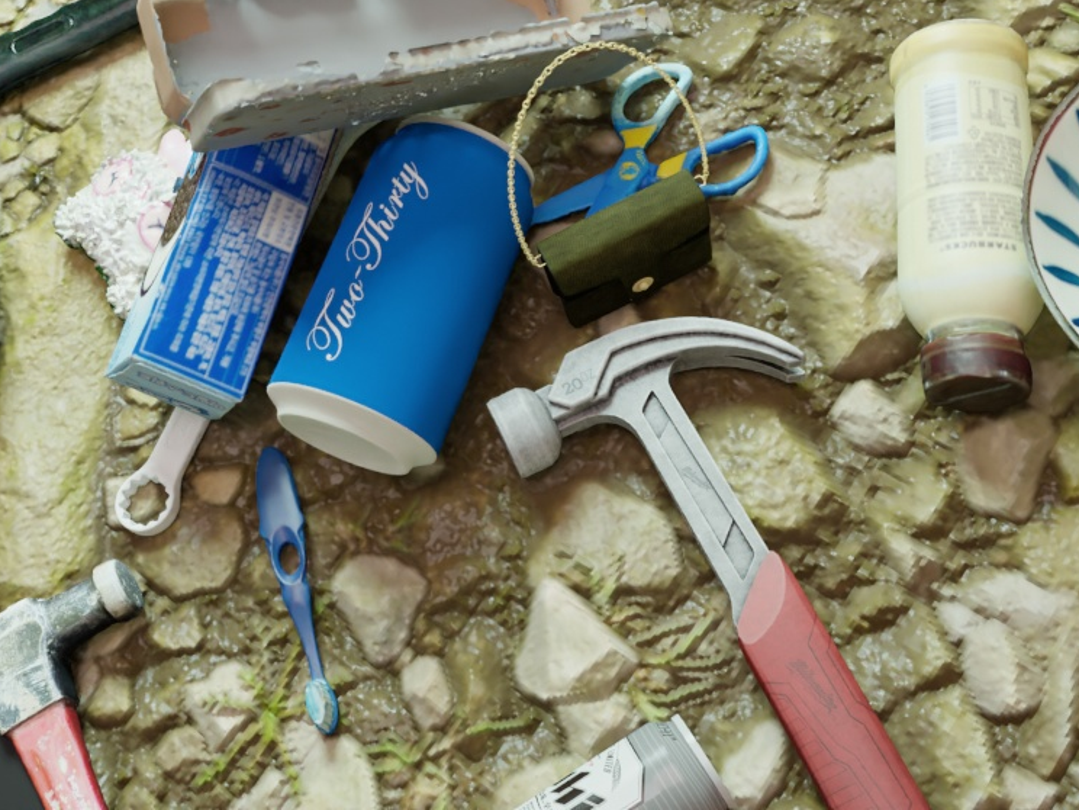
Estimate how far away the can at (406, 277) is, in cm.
59.0
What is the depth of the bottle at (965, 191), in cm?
55.2
